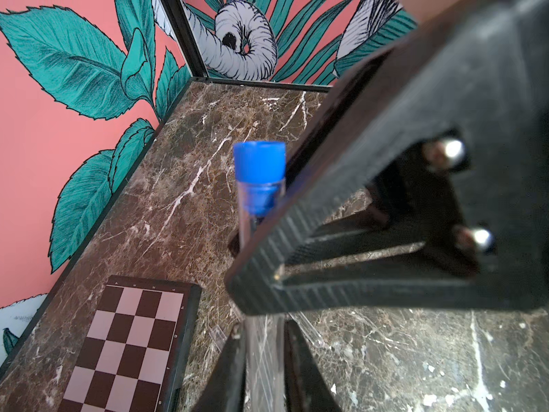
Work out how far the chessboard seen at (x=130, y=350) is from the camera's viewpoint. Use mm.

294 millimeters.

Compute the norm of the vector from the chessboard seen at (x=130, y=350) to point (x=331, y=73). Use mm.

623 millimeters.

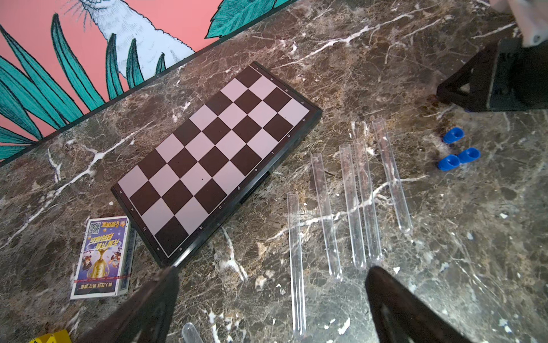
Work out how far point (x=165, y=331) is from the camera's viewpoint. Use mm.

84 millimeters.

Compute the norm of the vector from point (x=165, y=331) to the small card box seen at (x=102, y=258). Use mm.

232 millimeters.

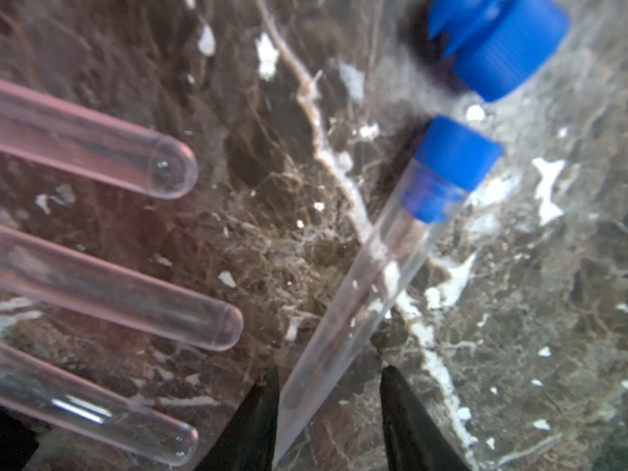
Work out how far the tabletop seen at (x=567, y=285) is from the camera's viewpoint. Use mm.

79 millimeters.

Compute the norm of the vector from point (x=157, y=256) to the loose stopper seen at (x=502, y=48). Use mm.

98 millimeters.

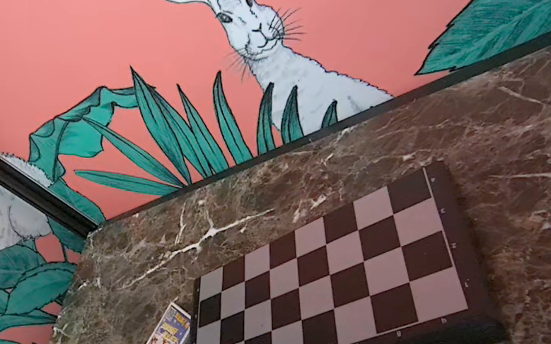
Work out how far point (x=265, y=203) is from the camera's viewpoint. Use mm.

585 millimeters.

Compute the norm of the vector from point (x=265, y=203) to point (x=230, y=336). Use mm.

174 millimeters.

